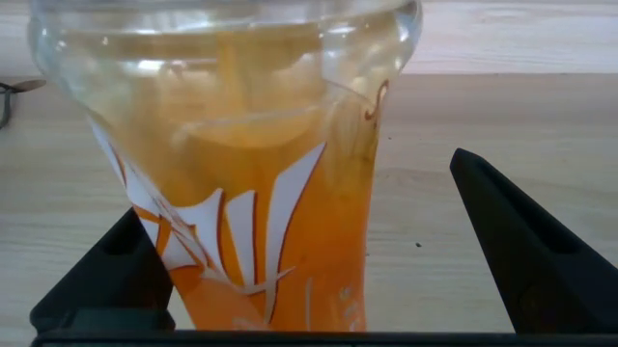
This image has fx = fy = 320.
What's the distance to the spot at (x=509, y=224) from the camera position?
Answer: Close to 8.8 cm.
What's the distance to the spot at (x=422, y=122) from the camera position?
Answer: Close to 33.3 cm.
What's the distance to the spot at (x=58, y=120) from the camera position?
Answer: Close to 38.0 cm.
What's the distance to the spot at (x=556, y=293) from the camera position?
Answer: Close to 7.1 cm.
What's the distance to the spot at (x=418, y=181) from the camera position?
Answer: Close to 26.4 cm.
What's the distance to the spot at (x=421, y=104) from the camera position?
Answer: Close to 36.2 cm.
